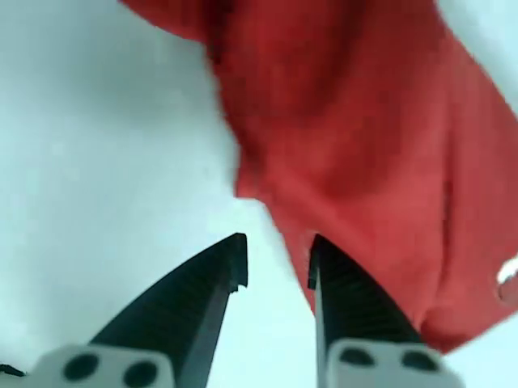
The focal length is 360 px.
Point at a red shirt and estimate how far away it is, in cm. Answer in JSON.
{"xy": [348, 121], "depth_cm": 15.0}
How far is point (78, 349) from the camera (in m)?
0.076
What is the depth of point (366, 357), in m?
0.075
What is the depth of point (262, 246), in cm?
18.1
